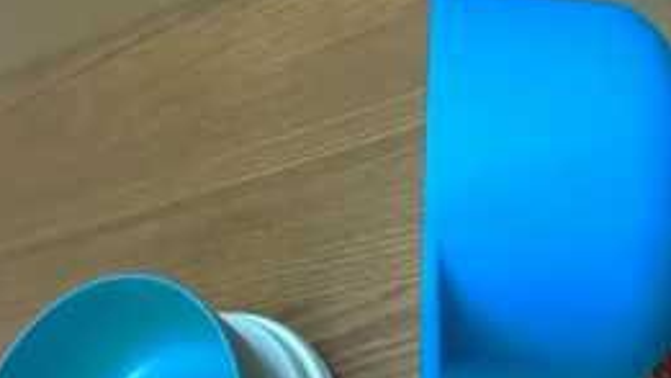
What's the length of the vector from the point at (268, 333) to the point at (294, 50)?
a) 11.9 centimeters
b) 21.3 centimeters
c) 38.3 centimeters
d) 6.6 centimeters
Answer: b
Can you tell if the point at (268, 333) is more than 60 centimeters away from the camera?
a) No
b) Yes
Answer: a
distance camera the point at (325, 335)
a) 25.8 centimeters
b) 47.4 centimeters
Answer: b
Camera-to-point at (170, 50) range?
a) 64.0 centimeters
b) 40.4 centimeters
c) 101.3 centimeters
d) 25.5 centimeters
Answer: a
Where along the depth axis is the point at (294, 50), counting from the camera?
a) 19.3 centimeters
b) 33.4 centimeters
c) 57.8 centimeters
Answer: c
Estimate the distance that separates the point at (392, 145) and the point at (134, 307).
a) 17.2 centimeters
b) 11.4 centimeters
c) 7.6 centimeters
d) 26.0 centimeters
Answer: a
